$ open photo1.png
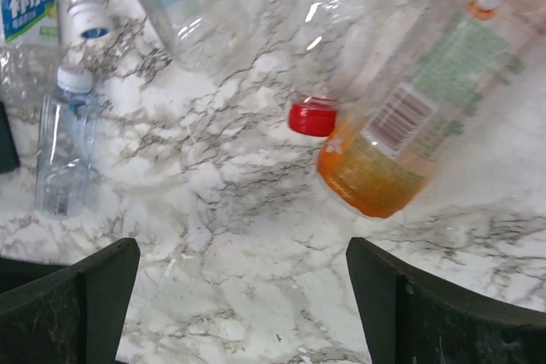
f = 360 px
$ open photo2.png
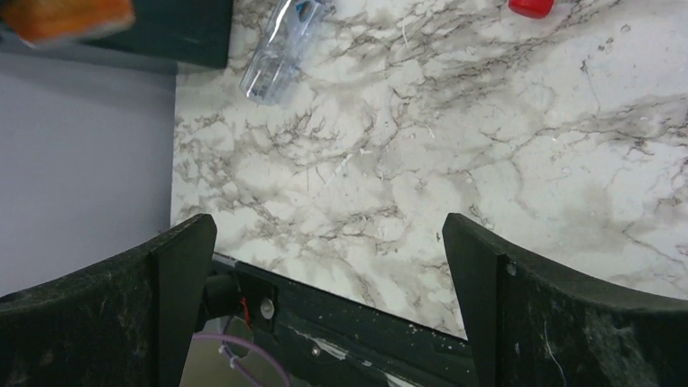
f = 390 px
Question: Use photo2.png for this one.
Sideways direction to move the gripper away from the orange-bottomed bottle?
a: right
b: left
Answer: a

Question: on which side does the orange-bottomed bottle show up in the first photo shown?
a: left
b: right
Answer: b

